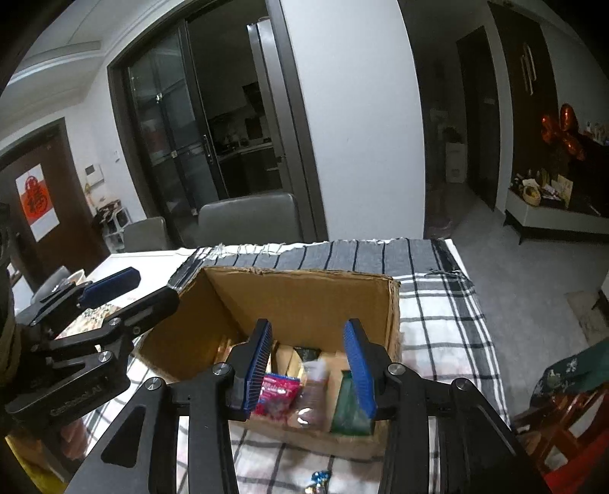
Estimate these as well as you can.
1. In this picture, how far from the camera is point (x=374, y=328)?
Its depth is about 24.8 centimetres.
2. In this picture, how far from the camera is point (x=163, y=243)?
Its depth is about 76.0 centimetres.
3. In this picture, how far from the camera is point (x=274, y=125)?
Its depth is about 133.4 centimetres.
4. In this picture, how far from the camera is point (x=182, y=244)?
Its depth is about 196.4 centimetres.
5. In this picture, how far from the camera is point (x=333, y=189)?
Its depth is about 126.5 centimetres.
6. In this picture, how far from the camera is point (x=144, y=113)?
Its depth is about 123.1 centimetres.
